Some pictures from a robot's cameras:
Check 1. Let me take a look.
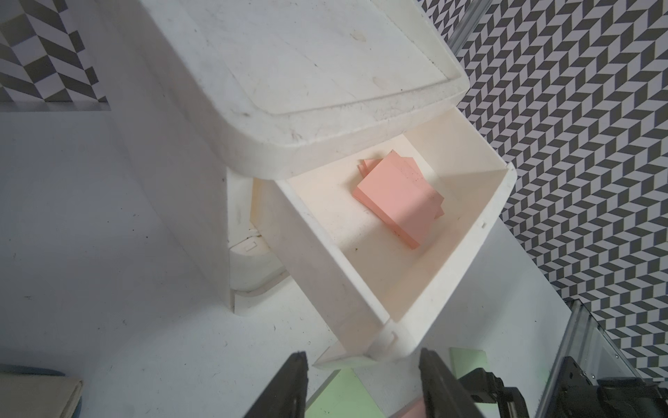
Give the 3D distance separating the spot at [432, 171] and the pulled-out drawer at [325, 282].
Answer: 0.235 metres
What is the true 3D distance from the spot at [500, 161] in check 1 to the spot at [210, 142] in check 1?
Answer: 0.274 metres
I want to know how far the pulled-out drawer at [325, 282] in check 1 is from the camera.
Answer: 0.124 metres
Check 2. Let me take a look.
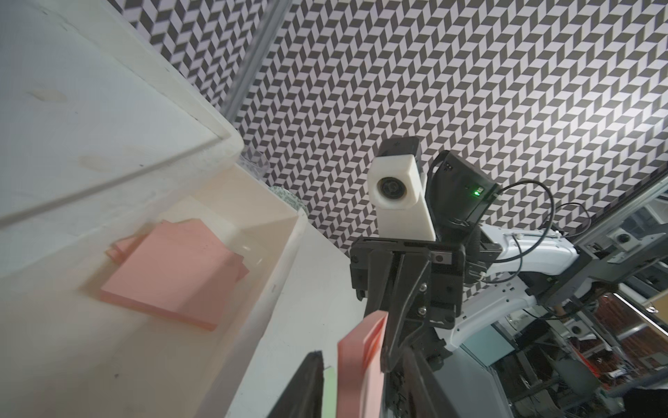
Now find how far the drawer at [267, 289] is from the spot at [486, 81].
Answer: 0.701 metres
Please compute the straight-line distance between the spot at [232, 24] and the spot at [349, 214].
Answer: 0.541 metres
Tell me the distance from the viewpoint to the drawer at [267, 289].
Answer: 0.188 metres
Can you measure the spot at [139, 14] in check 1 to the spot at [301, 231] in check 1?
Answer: 0.103 metres
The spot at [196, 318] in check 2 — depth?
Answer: 0.188 metres
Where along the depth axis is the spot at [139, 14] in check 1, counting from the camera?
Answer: 0.093 metres
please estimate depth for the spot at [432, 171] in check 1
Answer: 0.305 metres
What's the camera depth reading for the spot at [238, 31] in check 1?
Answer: 0.133 metres
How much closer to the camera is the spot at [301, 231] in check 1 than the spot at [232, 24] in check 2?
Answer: 0.432 metres
